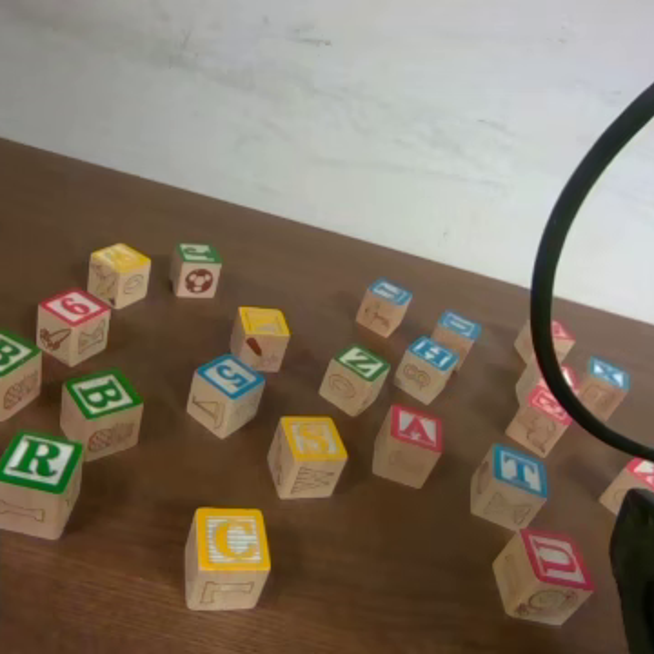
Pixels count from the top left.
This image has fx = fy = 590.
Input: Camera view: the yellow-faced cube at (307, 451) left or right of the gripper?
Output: Right.
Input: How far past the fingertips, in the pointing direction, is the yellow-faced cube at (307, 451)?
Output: 170 mm.
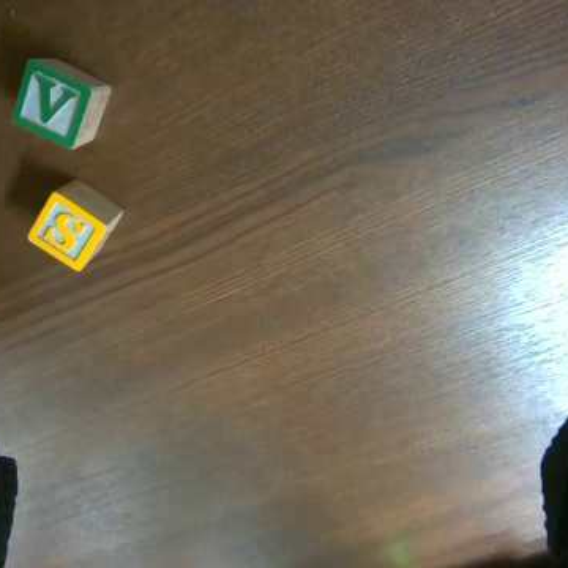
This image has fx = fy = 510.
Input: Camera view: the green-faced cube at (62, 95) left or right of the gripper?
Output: Left.
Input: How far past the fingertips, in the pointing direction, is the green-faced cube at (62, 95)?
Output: 167 mm.
